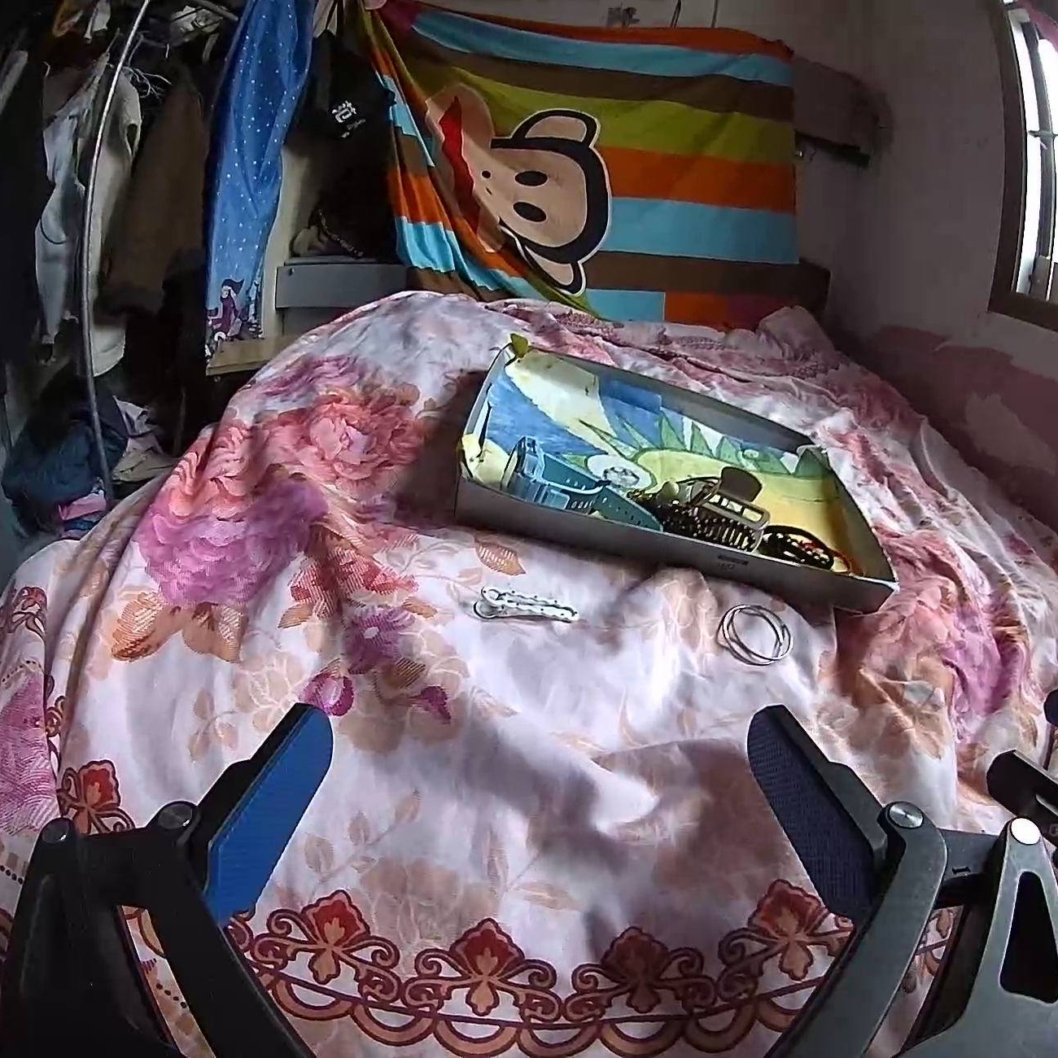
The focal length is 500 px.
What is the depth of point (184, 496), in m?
0.270
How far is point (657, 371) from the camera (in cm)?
90.3
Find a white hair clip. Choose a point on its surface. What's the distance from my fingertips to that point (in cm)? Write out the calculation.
Where the fingertips would meet: at (539, 697), depth ≈ 13.1 cm
White hair clip: at (525, 607), depth ≈ 26.6 cm
Forward = object depth - fingertip depth = 26.6 - 13.1 = 13.5 cm
Right of the fingertips ≈ -0.8 cm
Down from the fingertips ≈ -1.3 cm
Distance = √(forward² + right² + down²) = √(13.5² + (-0.8)² + (-1.3)²) = 13.6 cm
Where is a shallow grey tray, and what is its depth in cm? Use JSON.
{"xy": [614, 550], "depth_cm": 31.7}
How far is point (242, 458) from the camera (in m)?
0.333
